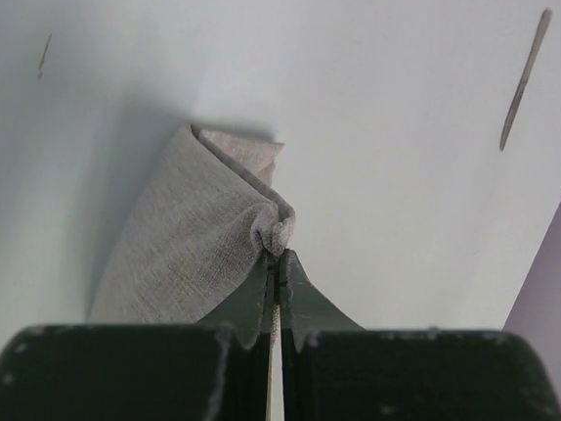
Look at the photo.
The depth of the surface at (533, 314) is 78.7 centimeters.
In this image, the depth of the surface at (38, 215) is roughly 23.5 centimeters.
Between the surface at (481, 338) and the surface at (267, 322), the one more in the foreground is the surface at (481, 338).
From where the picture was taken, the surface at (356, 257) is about 41.8 centimeters away.
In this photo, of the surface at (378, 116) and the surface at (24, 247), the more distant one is the surface at (378, 116).
